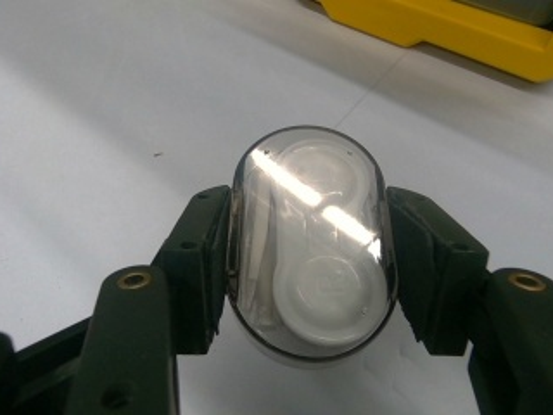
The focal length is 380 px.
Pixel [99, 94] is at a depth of 0.196 metres.
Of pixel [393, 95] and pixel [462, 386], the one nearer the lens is pixel [462, 386].
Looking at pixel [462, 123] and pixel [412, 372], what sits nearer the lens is pixel [412, 372].
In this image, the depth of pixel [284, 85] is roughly 0.193 metres.
